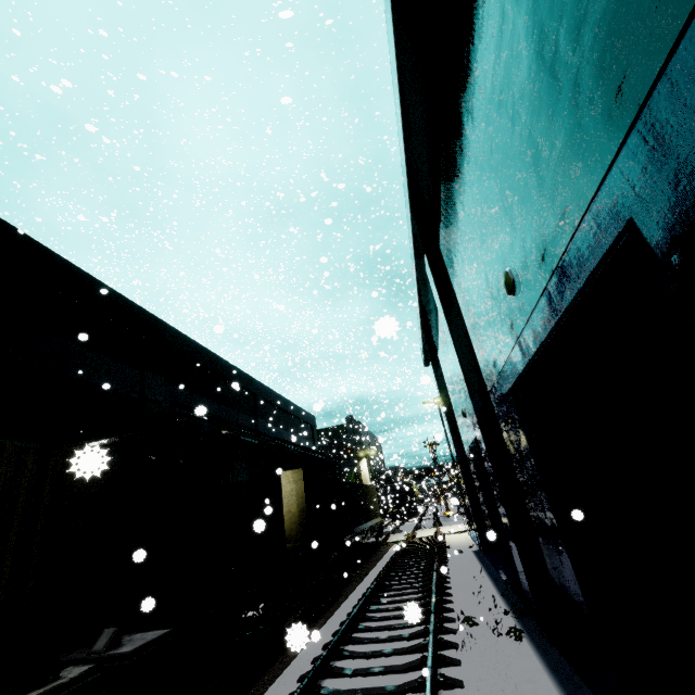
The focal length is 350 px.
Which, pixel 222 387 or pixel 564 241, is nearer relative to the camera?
pixel 564 241

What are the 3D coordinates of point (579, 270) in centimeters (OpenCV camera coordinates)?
(242, -80, 362)

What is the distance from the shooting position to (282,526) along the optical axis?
32.5 ft

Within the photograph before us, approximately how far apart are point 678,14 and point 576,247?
1864mm

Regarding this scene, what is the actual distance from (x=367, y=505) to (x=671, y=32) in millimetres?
25587

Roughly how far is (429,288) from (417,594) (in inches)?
411

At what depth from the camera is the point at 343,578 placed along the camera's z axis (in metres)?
14.9

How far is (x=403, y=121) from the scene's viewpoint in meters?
7.33

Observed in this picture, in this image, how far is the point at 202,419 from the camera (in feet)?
23.9

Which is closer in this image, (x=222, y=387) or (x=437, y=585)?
(x=437, y=585)

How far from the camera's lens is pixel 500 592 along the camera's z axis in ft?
33.4

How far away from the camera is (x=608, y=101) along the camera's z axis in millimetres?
2670

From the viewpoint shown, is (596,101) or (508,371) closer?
(596,101)

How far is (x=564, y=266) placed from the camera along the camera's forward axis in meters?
3.90

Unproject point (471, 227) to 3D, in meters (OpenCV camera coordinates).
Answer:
(2.56, -2.47, 7.14)

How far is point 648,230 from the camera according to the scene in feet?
8.47

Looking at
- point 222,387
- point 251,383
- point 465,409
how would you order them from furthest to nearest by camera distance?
1. point 251,383
2. point 222,387
3. point 465,409

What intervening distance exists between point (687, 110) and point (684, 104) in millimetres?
43

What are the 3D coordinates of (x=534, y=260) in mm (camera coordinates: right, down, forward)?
(2481, -1158, 4602)

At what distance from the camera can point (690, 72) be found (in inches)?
79.0

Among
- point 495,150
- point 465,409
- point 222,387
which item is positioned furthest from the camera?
point 222,387

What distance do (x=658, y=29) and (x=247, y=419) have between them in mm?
20486

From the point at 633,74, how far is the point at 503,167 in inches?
102
